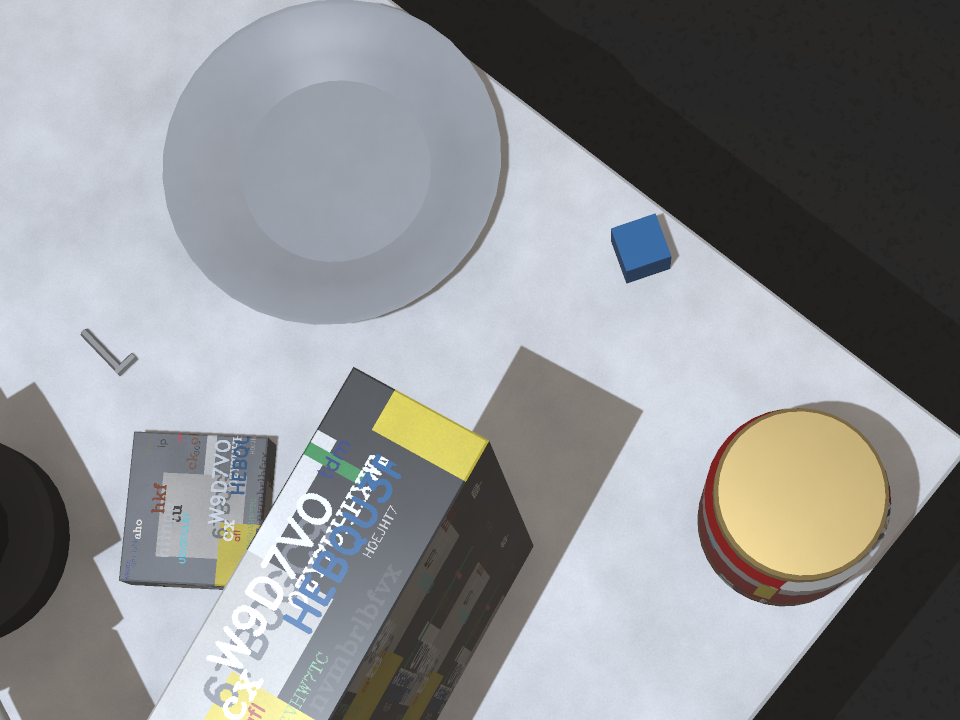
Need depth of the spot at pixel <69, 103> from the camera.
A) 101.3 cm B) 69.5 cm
A) 101.3 cm
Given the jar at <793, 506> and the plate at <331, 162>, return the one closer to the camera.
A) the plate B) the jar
B) the jar
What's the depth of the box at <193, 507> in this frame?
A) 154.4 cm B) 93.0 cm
B) 93.0 cm
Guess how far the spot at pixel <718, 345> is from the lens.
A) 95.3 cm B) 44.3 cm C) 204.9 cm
A) 95.3 cm
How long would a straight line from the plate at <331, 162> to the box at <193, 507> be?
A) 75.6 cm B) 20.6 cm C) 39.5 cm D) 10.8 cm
B) 20.6 cm
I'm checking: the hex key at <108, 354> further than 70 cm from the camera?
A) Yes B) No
A) Yes
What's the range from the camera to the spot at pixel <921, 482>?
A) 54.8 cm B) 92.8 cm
B) 92.8 cm
